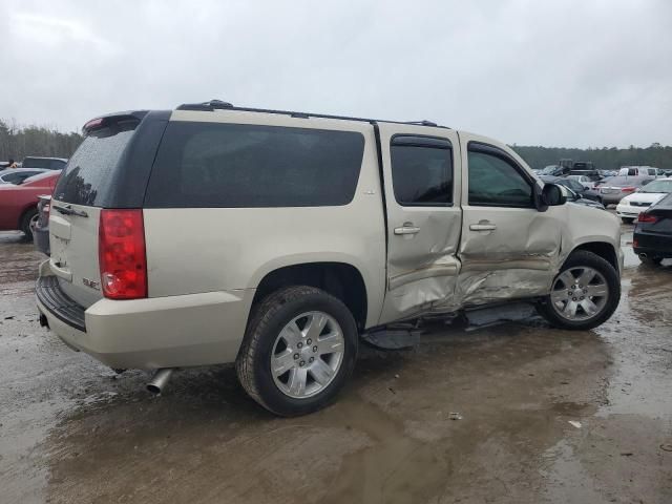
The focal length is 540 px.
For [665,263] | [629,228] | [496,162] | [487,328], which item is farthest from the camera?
[629,228]

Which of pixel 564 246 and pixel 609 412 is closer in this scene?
pixel 609 412

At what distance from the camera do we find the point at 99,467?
295cm

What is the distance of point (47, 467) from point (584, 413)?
10.9ft

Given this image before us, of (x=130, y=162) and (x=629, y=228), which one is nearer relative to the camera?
(x=130, y=162)

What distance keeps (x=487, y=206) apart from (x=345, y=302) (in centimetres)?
153

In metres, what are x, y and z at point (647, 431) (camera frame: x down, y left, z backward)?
(1.12, -1.95, -3.38)

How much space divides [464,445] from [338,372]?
3.11 feet

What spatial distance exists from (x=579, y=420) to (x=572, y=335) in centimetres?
198

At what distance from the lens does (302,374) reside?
11.6 ft

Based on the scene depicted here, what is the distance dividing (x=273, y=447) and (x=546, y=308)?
130 inches

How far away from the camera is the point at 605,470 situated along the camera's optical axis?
9.61 feet

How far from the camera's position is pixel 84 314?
3.04 meters

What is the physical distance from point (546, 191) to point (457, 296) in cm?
134

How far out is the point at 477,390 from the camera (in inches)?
158

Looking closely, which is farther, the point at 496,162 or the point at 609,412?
the point at 496,162

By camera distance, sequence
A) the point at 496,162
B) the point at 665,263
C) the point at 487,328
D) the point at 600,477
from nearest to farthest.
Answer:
the point at 600,477, the point at 496,162, the point at 487,328, the point at 665,263

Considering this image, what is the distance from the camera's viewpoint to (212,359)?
3.23 metres

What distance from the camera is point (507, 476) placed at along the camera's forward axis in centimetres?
289

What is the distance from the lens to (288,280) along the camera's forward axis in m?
3.61

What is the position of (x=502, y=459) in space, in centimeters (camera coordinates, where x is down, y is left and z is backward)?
(117, -94, -305)

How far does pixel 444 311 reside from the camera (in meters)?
4.44

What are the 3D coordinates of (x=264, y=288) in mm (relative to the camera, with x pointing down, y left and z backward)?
(236, 469, -3520)
